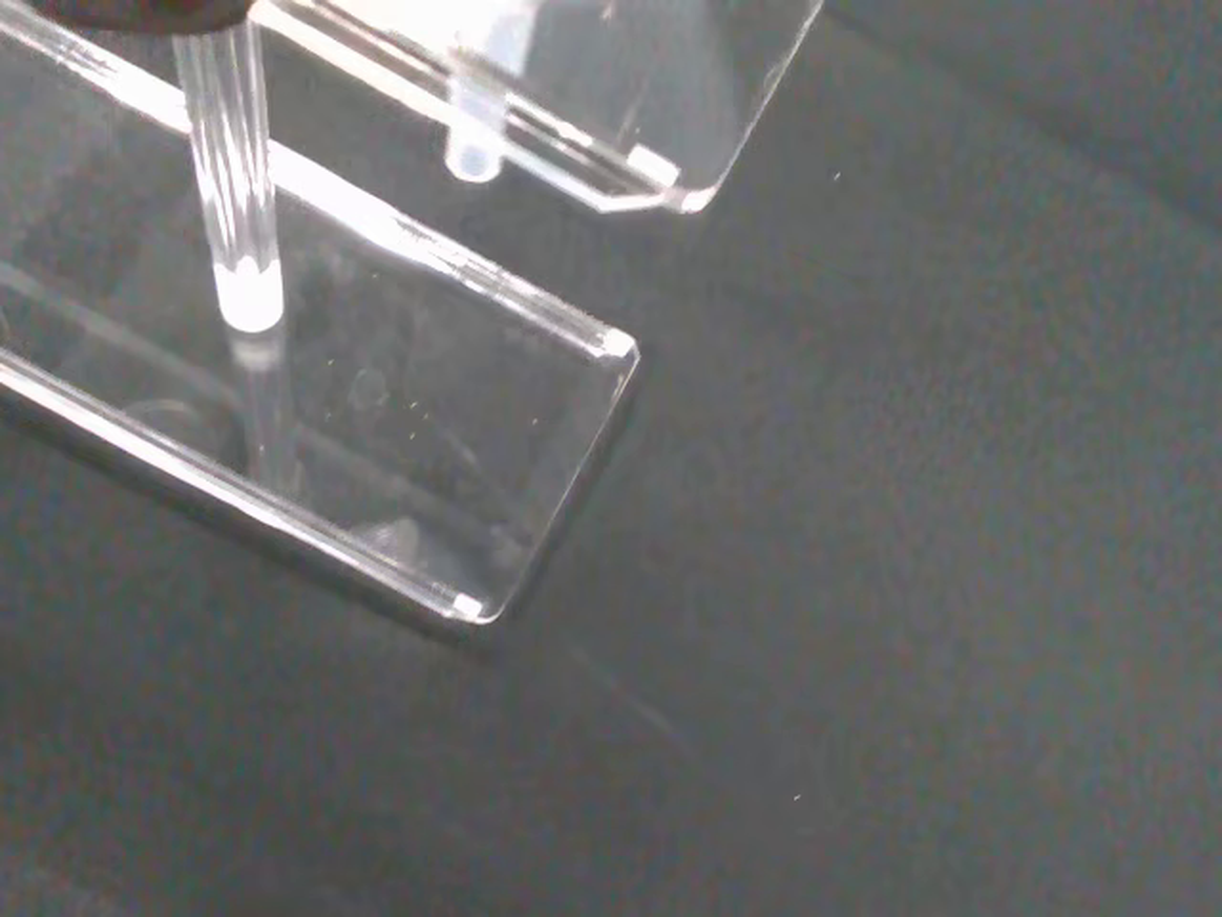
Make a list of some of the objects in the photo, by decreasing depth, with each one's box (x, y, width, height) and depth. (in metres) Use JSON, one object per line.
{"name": "clear plastic tray", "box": [0, 4, 638, 619], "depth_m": 0.323}
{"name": "clear plastic tray", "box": [252, 0, 569, 212], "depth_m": 0.148}

